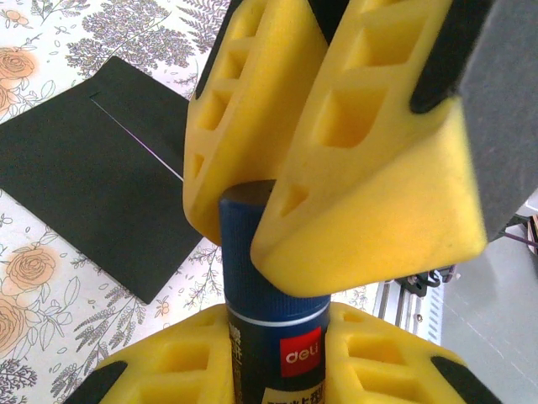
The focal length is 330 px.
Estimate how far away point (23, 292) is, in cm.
22.0
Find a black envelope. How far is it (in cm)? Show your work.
Location: (92, 159)
Edges: (59, 233), (172, 92)
Size in pixels = √((172 - 59)² + (233 - 92)²) = 181 px
Real size ≈ 16.3 cm
Distance from the camera = focal length · real size / size in pixels = 330 · 16.3 / 181 = 29.7 cm
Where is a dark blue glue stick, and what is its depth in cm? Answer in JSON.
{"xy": [277, 328], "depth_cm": 6.9}
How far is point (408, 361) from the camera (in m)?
0.064
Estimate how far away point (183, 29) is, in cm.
39.5
